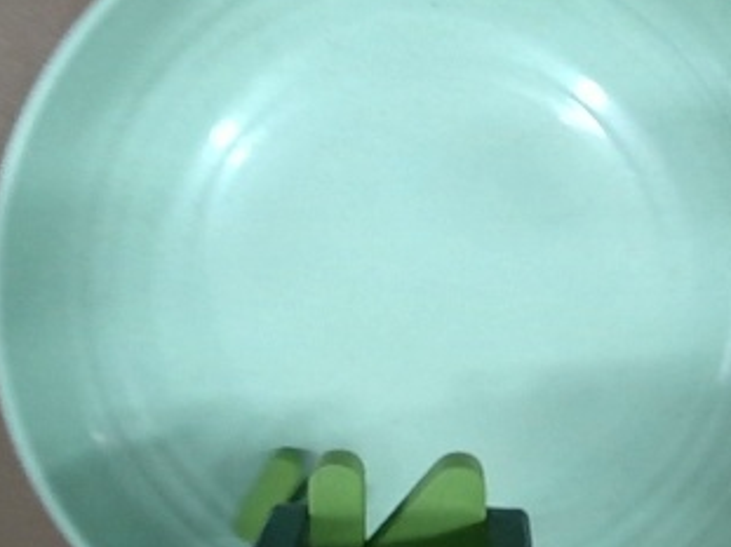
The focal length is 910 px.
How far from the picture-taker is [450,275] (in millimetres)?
227

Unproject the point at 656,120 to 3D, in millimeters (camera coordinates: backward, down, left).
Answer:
(-214, -37, -71)

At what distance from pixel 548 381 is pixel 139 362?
10.2 centimetres

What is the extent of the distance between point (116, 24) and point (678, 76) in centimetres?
12.7

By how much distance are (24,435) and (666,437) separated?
0.153m

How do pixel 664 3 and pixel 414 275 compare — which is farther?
pixel 414 275

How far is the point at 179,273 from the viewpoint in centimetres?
22.9

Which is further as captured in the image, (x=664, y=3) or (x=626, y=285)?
(x=626, y=285)

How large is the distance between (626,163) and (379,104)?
6.2cm

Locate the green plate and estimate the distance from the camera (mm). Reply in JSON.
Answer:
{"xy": [424, 280], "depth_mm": 228}

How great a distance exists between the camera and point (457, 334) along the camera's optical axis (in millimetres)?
229

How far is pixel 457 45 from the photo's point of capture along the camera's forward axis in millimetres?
217

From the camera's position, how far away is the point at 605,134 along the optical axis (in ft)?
0.714

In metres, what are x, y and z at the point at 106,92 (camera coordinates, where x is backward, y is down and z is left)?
(-0.208, -0.041, 0.057)

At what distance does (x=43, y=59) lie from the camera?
229mm

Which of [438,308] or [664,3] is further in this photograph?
[438,308]

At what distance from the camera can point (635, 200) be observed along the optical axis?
0.722ft

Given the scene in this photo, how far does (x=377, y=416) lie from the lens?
0.233 metres
